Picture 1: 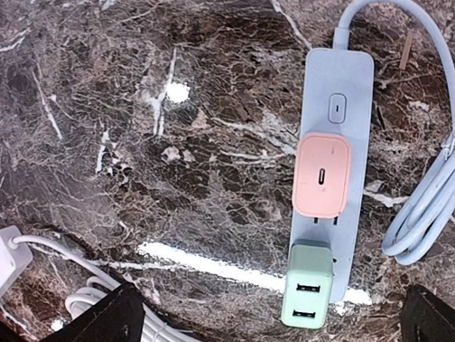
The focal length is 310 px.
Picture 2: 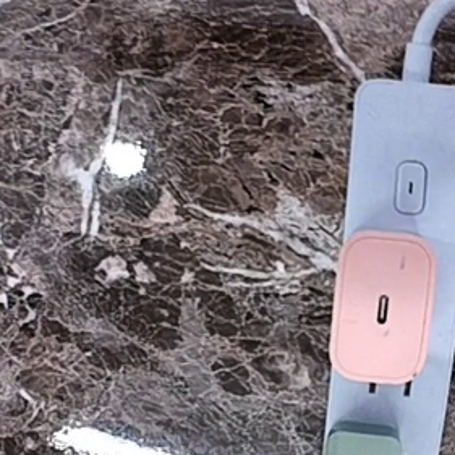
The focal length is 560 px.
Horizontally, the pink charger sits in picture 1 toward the right.
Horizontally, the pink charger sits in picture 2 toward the right.
